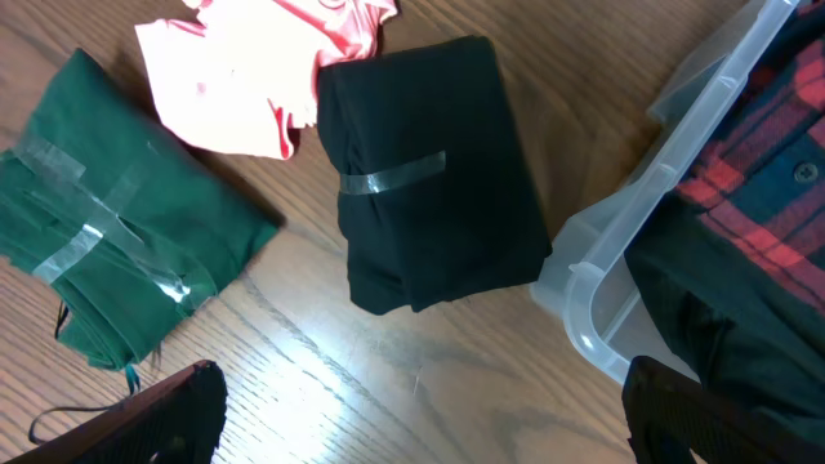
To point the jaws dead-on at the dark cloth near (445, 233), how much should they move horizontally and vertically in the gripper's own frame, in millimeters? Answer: Right: 19 mm, then down: 46 mm.
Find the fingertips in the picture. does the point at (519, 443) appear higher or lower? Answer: Lower.
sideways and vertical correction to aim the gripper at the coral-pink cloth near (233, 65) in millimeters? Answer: Left: 125 mm, then up: 50 mm.
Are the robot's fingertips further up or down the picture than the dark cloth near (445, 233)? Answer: Down.
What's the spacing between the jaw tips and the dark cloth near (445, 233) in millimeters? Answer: 176 mm.
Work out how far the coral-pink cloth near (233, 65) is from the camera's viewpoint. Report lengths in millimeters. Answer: 286 mm.
